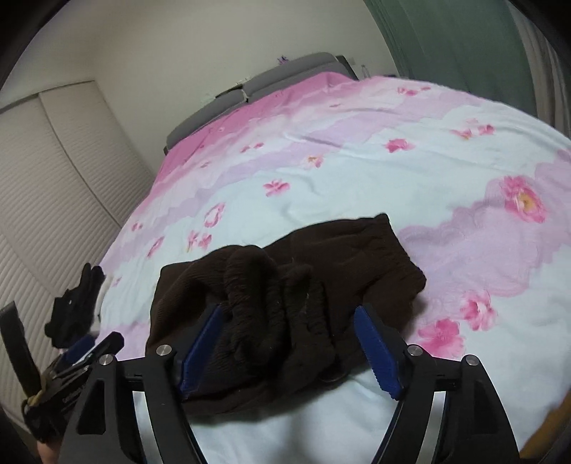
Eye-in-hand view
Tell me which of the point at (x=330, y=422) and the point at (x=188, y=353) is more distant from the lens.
the point at (x=330, y=422)
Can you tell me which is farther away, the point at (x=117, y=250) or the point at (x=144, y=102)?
the point at (x=144, y=102)
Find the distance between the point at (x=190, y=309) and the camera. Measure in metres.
0.175 m
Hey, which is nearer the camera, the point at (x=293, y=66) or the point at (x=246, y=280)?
the point at (x=246, y=280)
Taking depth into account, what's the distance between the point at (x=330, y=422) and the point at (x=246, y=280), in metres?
0.137 m
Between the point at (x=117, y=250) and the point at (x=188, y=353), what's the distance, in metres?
0.957 m
